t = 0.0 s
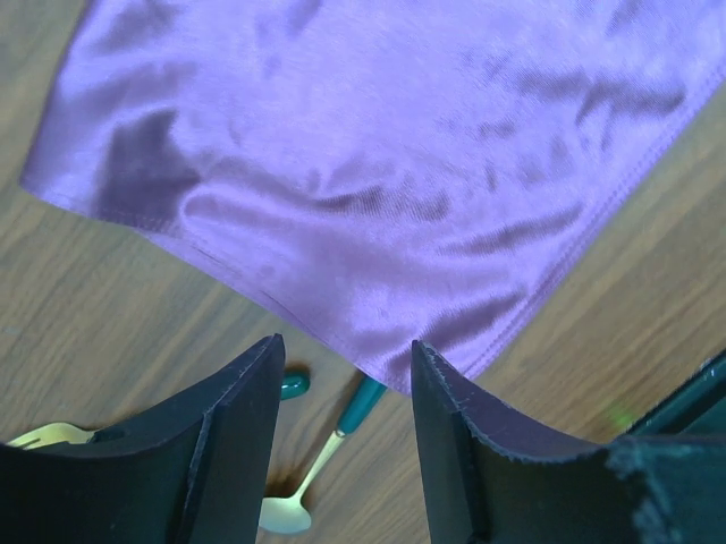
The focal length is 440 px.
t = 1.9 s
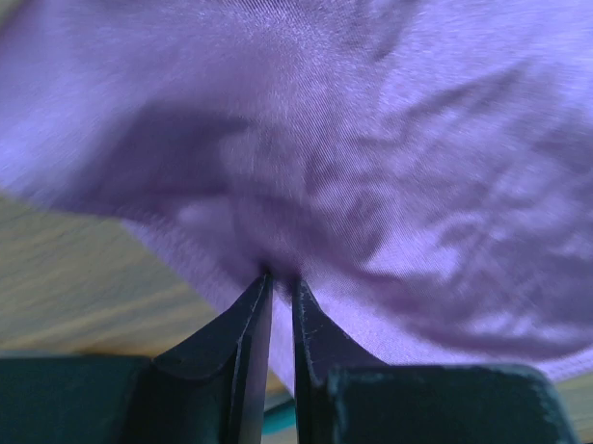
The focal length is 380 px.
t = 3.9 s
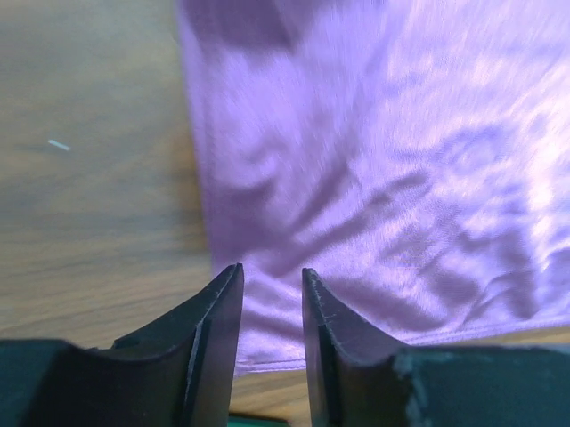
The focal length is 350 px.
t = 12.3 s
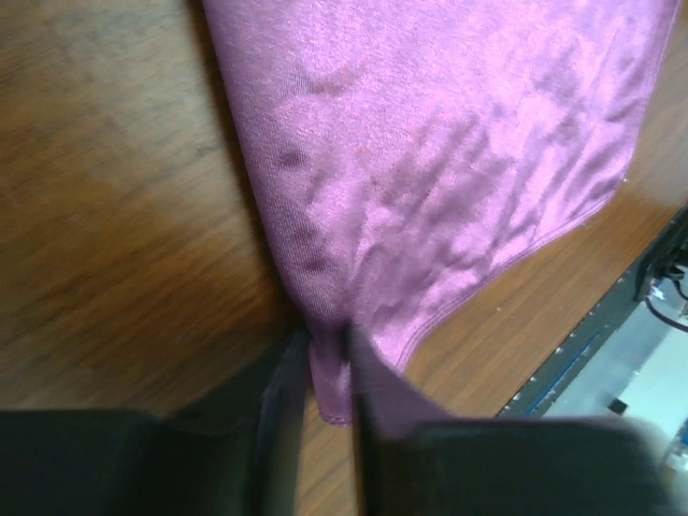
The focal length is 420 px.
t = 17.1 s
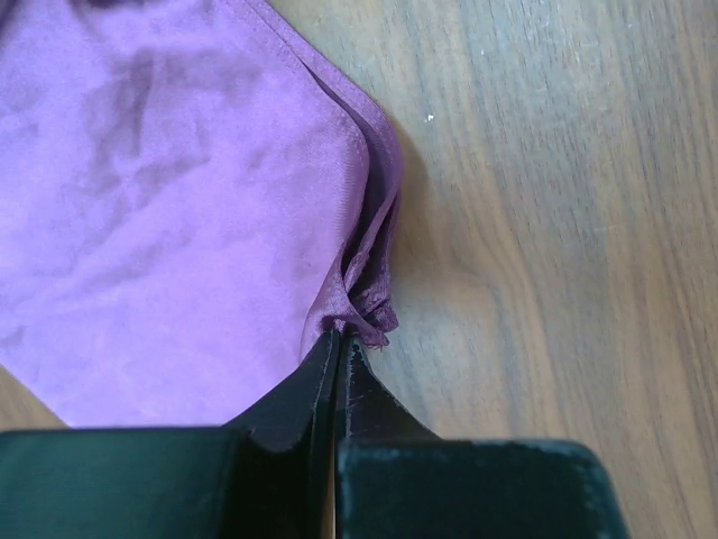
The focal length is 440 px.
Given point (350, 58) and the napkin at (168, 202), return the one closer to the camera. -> Point (350, 58)
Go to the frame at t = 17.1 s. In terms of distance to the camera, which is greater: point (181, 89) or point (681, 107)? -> Point (181, 89)
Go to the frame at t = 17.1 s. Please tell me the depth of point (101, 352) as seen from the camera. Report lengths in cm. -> 24.3 cm
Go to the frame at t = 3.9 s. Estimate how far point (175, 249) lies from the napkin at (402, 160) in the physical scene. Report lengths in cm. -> 11.5 cm
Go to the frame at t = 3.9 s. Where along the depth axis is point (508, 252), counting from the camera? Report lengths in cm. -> 20.1 cm
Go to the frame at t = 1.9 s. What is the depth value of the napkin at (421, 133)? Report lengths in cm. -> 11.5 cm
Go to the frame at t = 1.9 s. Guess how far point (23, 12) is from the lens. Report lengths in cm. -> 7.7 cm
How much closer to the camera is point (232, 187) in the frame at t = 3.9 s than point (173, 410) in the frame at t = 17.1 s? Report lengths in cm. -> 8.7 cm
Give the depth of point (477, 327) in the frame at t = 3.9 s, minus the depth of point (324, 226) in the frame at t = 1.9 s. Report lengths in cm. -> 9.7 cm
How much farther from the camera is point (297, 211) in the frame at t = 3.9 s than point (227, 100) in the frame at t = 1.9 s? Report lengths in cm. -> 6.7 cm
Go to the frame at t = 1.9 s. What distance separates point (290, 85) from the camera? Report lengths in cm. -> 10.4 cm
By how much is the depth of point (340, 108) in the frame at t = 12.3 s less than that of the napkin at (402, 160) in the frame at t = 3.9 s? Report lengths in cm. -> 4.6 cm
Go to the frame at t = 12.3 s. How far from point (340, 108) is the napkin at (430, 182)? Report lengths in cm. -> 5.3 cm
